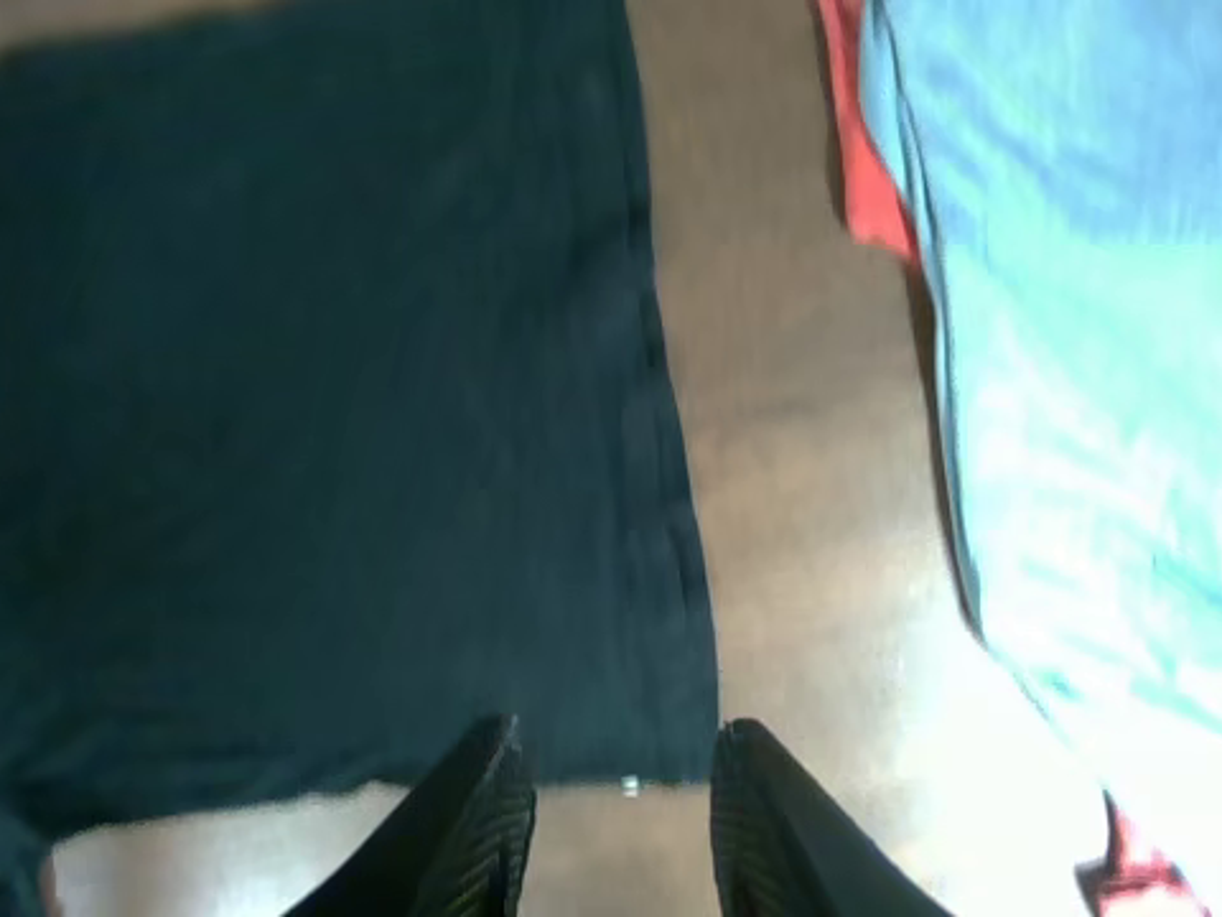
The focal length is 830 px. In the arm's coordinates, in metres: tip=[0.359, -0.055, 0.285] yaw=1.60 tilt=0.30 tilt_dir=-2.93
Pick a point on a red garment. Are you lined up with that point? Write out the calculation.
Red garment: pixel (879, 220)
Spot straight below the gripper: (653, 448)
Gap right in the picture: about 0.097 m
Gap up in the picture: about 0.102 m
Picture right, in the arm's axes = (cos(yaw), sin(yaw)) = (cos(1.60), sin(1.60)) = (-0.029, 1.000)
Picture up, in the arm's axes = (-sin(yaw), cos(yaw)) = (-1.000, -0.029)
Move = gap right * picture right + gap up * picture up = 0.097 * (-0.029, 1.000) + 0.102 * (-1.000, -0.029) = (-0.105, 0.094) m
New position = tip + move = (0.359, -0.055) + (-0.105, 0.094) = (0.254, 0.039) m
Length of the move = sqrt((-0.105)^2 + 0.094^2) = 0.141 m
Lined up (within 0.02 m)? 0.141 >= 0.02, so no
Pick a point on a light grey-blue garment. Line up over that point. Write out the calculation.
Light grey-blue garment: pixel (1162, 154)
Spot straight below the gripper: (653, 448)
Gap right in the picture: about 0.205 m
Gap up in the picture: about 0.126 m
Picture right, in the arm's axes = (cos(yaw), sin(yaw)) = (cos(1.60), sin(1.60)) = (-0.029, 1.000)
Picture up, in the arm's axes = (-sin(yaw), cos(yaw)) = (-1.000, -0.029)
Move = gap right * picture right + gap up * picture up = 0.205 * (-0.029, 1.000) + 0.126 * (-1.000, -0.029) = (-0.132, 0.201) m
New position = tip + move = (0.359, -0.055) + (-0.132, 0.201) = (0.227, 0.146) m
Length of the move = sqrt((-0.132)^2 + 0.201^2) = 0.240 m
Lined up already (within 0.02 m)? 0.240 >= 0.02, so no
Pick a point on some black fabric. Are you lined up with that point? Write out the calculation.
Black fabric: pixel (250, 518)
Spot straight below the gripper: (653, 448)
Gap right in the picture: about -0.197 m
Gap up in the picture: about -0.036 m
Picture right, in the arm's axes = (cos(yaw), sin(yaw)) = (cos(1.60), sin(1.60)) = (-0.029, 1.000)
Picture up, in the arm's axes = (-sin(yaw), cos(yaw)) = (-1.000, -0.029)
Move = gap right * picture right + gap up * picture up = -0.197 * (-0.029, 1.000) + (-0.036) * (-1.000, -0.029) = (0.042, -0.196) m
New position = tip + move = (0.359, -0.055) + (0.042, -0.196) = (0.401, -0.251) m
Length of the move = sqrt(0.042^2 + (-0.196)^2) = 0.200 m
Lined up (within 0.02 m)? 0.200 >= 0.02, so no
